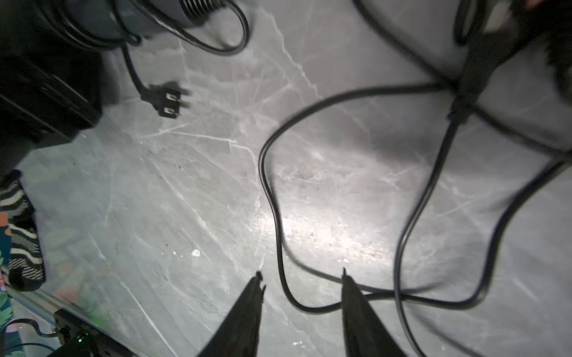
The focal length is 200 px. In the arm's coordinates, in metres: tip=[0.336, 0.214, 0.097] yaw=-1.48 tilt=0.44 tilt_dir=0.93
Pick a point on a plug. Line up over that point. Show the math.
Plug: at (164, 99)
Spot straight below the gripper: (328, 219)
Gap right in the image ≈ -0.166 m
Gap up in the image ≈ 0.100 m
Image right, in the arm's axes = (cos(yaw), sin(yaw)) = (cos(-1.48), sin(-1.48)) = (0.091, -0.996)
Image up, in the arm's axes = (-sin(yaw), cos(yaw)) = (0.996, 0.091)
Move = gap right × image right + gap up × image up = -0.166 × (0.091, -0.996) + 0.100 × (0.996, 0.091) = (0.084, 0.174) m
New position = tip + move = (0.336, 0.214) + (0.084, 0.174) = (0.420, 0.388) m
Length of the move = √(0.084² + 0.174²) = 0.193 m
Already lined up (within 0.02 m)? 0.193 ≥ 0.02, so no
